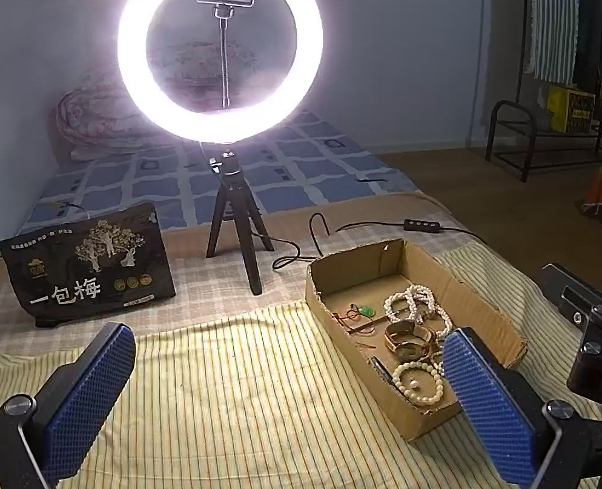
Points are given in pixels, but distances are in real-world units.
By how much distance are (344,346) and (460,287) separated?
0.571 feet

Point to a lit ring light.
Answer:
[218, 42]

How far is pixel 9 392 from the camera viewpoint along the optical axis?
0.34 meters

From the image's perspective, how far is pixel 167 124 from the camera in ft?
1.39

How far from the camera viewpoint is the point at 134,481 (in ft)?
0.94

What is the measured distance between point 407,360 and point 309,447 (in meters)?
0.16

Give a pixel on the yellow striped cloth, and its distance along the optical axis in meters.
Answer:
(235, 445), 0.334 meters

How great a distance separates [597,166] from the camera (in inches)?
78.87

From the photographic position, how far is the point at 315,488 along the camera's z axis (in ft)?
0.97

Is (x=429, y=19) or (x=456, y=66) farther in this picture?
(x=456, y=66)

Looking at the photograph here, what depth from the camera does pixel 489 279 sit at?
1.776 feet

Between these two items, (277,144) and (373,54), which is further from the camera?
(373,54)

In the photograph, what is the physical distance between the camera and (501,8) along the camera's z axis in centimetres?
174.2

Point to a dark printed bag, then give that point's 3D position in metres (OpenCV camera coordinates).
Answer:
(87, 272), at (-0.293, 0.043, 0.455)

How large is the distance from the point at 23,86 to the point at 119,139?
38.4 cm

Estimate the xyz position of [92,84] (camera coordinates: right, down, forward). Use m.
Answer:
(-0.652, -0.496, 0.965)

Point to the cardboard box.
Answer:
[484, 306]

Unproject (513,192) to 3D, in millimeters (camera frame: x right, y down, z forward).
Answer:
(1065, -241, 1638)

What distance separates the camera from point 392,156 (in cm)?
205.2

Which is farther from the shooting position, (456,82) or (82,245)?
(456,82)

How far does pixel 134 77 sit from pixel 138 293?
295 millimetres
